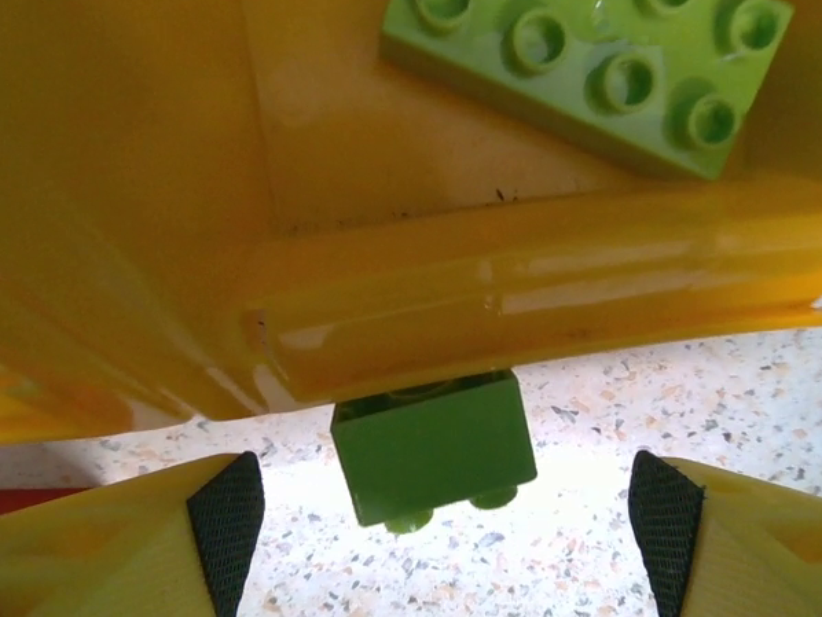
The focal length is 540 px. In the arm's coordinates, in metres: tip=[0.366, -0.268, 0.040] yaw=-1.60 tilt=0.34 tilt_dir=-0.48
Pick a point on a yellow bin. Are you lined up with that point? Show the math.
Yellow bin: at (550, 289)
Going straight down, the gripper lands at: (447, 482)
Offset right in the image ≈ 0.012 m
Offset up in the image ≈ 0.036 m
Image right, in the arm's axes = (cos(yaw), sin(yaw)) = (cos(-1.60), sin(-1.60)) = (-0.029, -1.000)
Image up, in the arm's axes = (-sin(yaw), cos(yaw)) = (1.000, -0.029)
Move = offset right · image right + offset up · image up = 0.012 · (-0.029, -1.000) + 0.036 · (1.000, -0.029) = (0.036, -0.013) m
Goal = tip + move = (0.366, -0.268) + (0.036, -0.013) = (0.402, -0.281) m
Length of the move = √(0.036² + (-0.013)²) = 0.038 m
Lined up (within 0.02 m)? 0.038 ≥ 0.02, so no
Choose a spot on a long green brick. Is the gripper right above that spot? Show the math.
Long green brick: at (591, 54)
Going straight down, the gripper lands at: (447, 482)
Offset right in the image ≈ 0.025 m
Offset up in the image ≈ 0.072 m
Image right, in the arm's axes = (cos(yaw), sin(yaw)) = (cos(-1.60), sin(-1.60)) = (-0.029, -1.000)
Image up, in the arm's axes = (-sin(yaw), cos(yaw)) = (1.000, -0.029)
Move = offset right · image right + offset up · image up = 0.025 · (-0.029, -1.000) + 0.072 · (1.000, -0.029) = (0.071, -0.027) m
Goal = tip + move = (0.366, -0.268) + (0.071, -0.027) = (0.437, -0.295) m
Length of the move = √(0.071² + (-0.027)²) = 0.076 m
Lined up (within 0.02 m)? 0.076 ≥ 0.02, so no
